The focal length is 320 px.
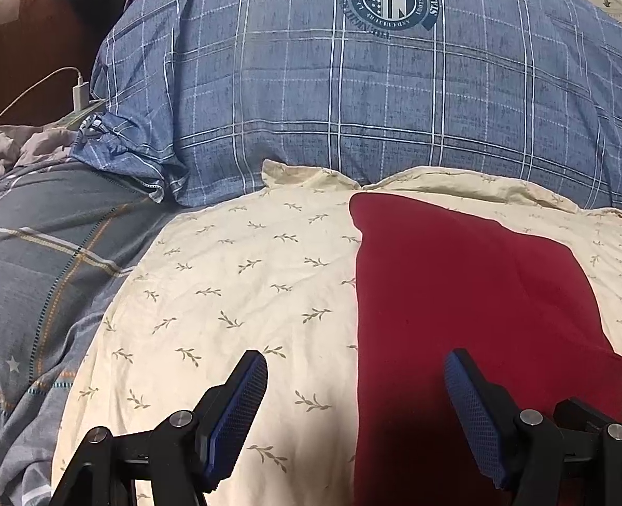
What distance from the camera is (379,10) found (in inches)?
15.37

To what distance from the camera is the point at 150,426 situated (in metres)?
0.187

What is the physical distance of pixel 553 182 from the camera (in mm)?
420

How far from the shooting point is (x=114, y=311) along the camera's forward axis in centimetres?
29.3

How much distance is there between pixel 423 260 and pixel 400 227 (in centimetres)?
3.6

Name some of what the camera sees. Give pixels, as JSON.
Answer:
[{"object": "striped pillow", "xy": [25, 289]}]

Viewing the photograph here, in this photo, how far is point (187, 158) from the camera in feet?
1.611

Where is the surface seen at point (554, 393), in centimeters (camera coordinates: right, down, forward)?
(13.2, 7.7, 12.5)

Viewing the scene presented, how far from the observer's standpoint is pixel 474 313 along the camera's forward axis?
175 millimetres

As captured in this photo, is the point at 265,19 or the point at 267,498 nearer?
the point at 267,498

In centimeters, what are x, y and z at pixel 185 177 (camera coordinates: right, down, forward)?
(-21.5, -12.8, 50.3)

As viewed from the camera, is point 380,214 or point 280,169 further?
point 280,169

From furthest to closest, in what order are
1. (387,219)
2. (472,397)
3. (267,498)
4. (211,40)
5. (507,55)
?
(211,40) → (507,55) → (387,219) → (267,498) → (472,397)

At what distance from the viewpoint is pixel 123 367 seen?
9.04 inches

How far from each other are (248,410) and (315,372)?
13.3 centimetres

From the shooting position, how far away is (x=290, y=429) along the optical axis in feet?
0.609

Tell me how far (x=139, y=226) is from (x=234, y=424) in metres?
0.426

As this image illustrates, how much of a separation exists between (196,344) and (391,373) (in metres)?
0.162
